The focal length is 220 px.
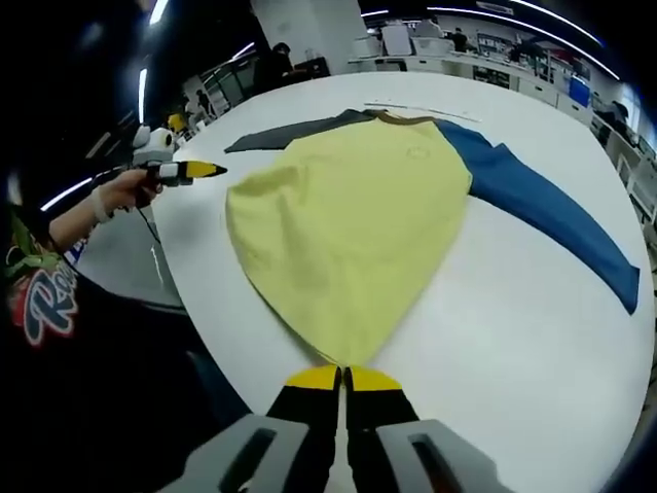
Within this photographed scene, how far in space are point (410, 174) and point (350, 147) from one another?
0.121 metres

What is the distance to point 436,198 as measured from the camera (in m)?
0.206

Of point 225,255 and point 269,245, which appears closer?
point 269,245

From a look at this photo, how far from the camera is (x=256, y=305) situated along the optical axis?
19.6 cm

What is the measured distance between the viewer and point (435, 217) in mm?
193

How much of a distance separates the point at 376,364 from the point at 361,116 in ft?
1.455

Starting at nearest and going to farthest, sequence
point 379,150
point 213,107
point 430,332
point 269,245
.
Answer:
point 430,332 → point 269,245 → point 379,150 → point 213,107

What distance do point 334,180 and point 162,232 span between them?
413 millimetres

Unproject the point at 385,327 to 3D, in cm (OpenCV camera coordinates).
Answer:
(4.1, 5.9, 14.6)

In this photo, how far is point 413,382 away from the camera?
118 mm

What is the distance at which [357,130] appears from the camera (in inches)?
13.99

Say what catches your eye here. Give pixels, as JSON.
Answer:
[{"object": "blue sleeve", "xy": [544, 205]}]

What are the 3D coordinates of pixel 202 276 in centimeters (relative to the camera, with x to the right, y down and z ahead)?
(-16.8, 3.6, 25.0)

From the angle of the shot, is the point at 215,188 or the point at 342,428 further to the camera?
the point at 215,188

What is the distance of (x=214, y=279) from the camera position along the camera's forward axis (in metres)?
0.238

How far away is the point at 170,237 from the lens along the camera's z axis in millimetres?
360

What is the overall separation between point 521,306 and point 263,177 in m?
0.327

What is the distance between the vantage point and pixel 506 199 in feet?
0.582
